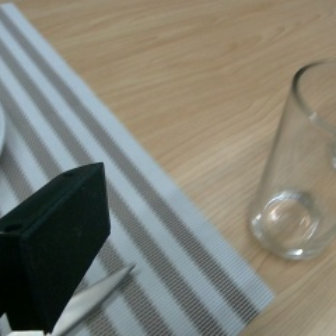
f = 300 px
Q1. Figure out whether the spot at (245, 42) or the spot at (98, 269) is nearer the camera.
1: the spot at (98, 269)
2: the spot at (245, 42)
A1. 1

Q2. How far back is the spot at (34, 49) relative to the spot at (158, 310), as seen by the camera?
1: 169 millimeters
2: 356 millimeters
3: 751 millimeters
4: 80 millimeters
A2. 1

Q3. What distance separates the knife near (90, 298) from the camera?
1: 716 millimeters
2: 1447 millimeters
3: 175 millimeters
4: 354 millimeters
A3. 3

